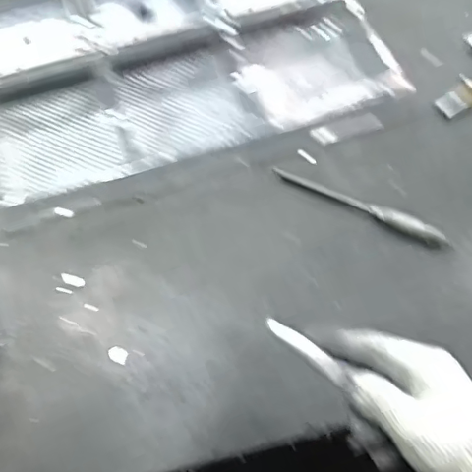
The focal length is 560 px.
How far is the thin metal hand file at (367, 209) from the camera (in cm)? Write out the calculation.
Edges: (275, 167), (450, 246)
Actual size ≈ 19.5 cm
Size in pixels = sqrt((450 - 275)^2 + (246 - 167)^2) = 192 px
Distance = focal length * actual size / size in pixels = 560 * 19.5 / 192 = 56.9 cm
